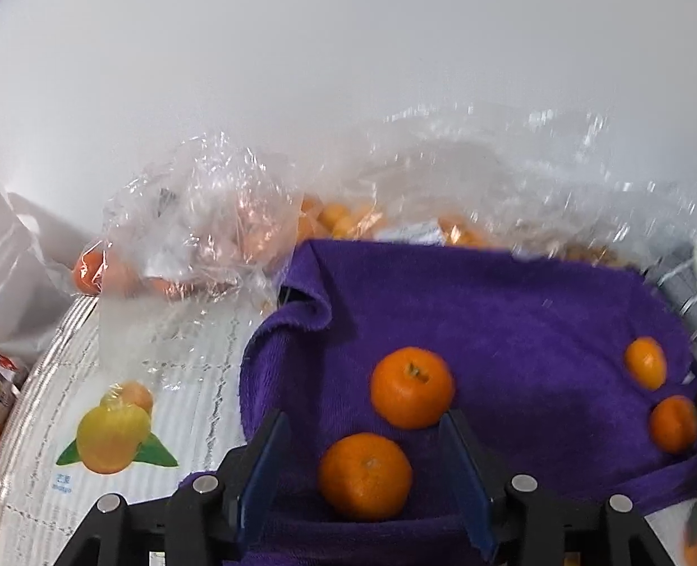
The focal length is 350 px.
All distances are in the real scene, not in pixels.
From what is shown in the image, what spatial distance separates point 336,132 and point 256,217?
0.434 ft

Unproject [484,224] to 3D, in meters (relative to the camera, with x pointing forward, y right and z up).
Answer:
(0.287, 0.119, 0.055)

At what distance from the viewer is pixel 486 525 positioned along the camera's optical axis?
0.06m

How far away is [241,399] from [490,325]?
0.584 ft

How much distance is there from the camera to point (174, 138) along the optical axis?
319 mm

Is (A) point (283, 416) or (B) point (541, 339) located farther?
(B) point (541, 339)

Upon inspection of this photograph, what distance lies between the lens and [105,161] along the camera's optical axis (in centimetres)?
32.2

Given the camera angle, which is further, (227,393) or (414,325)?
(414,325)

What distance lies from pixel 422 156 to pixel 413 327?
0.562 ft

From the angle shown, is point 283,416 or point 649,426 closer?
point 283,416

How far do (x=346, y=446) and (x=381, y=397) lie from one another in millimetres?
35

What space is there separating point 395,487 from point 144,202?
0.27 m

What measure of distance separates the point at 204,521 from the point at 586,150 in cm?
39.2

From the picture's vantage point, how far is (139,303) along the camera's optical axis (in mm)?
250

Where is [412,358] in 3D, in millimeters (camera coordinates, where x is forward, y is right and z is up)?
(162, 31, -36)

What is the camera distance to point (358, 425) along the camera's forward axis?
16.7 cm

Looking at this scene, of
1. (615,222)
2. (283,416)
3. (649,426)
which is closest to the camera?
(283,416)

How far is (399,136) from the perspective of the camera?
0.31 m

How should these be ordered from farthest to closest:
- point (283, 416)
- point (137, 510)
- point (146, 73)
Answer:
point (146, 73)
point (283, 416)
point (137, 510)

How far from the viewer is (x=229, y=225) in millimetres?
247

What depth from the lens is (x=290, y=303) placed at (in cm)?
19.7

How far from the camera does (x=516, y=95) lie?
0.30m

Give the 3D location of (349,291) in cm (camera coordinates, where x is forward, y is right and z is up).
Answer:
(25.2, 0.1, -0.6)
